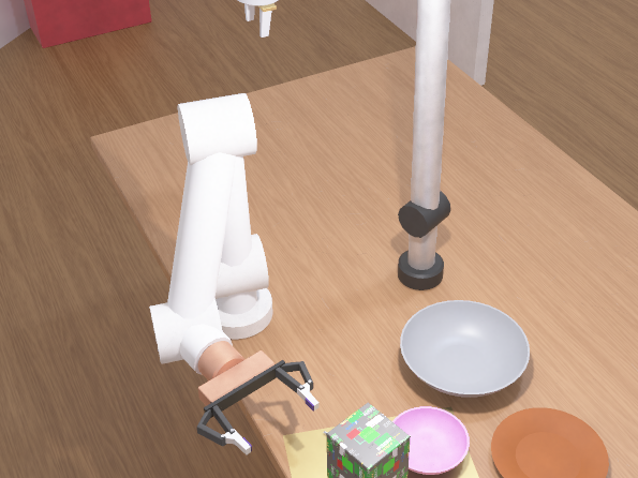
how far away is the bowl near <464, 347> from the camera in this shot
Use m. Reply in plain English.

The distance from the camera to the bowl near <464, 347> comes out to 1.47 meters.

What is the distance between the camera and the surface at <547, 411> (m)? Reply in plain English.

The surface at <547, 411> lies at roughly 1.36 meters from the camera.

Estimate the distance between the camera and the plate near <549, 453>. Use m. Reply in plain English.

The plate near <549, 453> lies at roughly 1.31 meters from the camera.

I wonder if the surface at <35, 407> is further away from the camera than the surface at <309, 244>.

Yes

